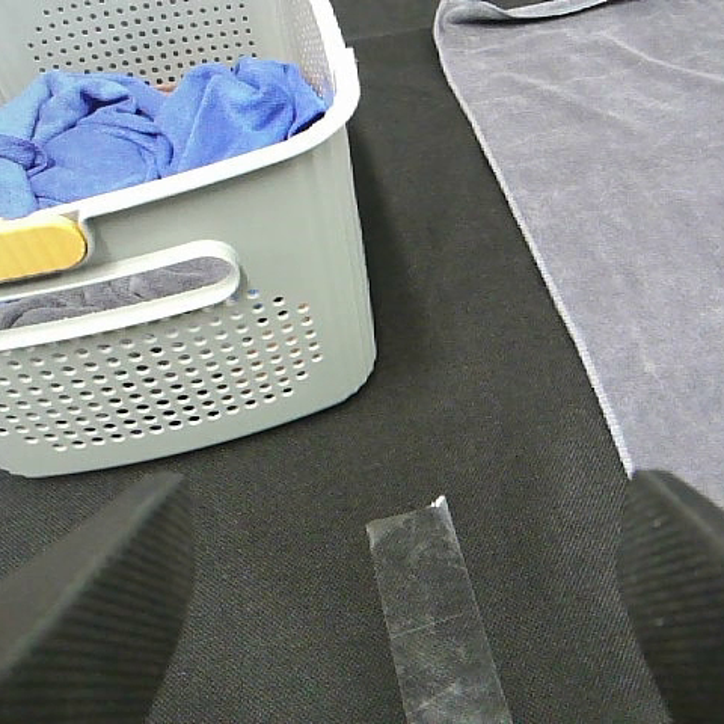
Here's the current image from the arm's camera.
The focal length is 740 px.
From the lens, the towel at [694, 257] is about 488 millimetres away.
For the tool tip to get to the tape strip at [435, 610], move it 17 millimetres right, 178 millimetres down and 182 millimetres forward.
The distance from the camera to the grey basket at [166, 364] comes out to 360 millimetres.
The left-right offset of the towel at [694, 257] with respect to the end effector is 194 millimetres right.
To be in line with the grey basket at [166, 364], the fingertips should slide 111 millimetres left.
